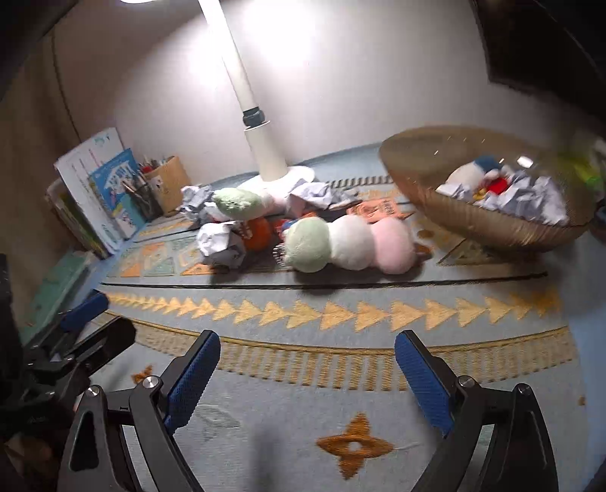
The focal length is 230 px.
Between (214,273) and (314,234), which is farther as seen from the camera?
(214,273)

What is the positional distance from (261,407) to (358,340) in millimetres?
84

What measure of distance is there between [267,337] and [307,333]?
0.111ft

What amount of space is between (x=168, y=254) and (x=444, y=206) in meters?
0.37

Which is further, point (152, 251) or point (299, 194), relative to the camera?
point (152, 251)

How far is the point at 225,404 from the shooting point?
14.3 centimetres

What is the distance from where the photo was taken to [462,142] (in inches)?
10.18

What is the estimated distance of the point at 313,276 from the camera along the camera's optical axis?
21.7 centimetres

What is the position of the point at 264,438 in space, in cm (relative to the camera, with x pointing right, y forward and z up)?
(-2.7, 12.1, -11.1)

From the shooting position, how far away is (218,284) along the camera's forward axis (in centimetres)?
24.5

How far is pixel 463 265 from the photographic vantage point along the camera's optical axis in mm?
177

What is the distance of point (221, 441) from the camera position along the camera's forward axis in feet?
0.40

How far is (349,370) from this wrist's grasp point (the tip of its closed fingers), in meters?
0.04

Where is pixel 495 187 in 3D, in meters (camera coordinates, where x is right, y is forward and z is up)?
(0.213, 0.184, 0.090)

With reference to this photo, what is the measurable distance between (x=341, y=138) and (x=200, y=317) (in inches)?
14.40

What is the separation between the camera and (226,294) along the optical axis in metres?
0.23

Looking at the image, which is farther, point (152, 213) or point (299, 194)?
point (152, 213)

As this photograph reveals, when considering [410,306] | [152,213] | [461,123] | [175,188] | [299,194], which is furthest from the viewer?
[152,213]

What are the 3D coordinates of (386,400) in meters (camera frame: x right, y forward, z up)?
(0.050, 0.122, -0.082)

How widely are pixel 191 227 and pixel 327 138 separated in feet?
0.96

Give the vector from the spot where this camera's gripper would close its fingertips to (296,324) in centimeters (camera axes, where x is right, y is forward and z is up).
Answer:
(-0.8, 5.4, -0.8)

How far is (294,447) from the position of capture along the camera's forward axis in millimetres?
113

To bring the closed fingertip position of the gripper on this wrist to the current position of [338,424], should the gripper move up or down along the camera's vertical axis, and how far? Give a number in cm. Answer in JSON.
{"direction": "down", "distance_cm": 5.9}

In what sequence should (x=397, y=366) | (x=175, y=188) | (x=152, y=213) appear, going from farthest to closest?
(x=152, y=213) > (x=175, y=188) > (x=397, y=366)

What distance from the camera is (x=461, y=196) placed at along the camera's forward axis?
17.7cm

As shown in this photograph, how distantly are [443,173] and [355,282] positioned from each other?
0.776 ft

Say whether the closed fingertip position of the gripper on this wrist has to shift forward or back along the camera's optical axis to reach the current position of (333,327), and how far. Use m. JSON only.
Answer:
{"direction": "forward", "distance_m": 0.043}
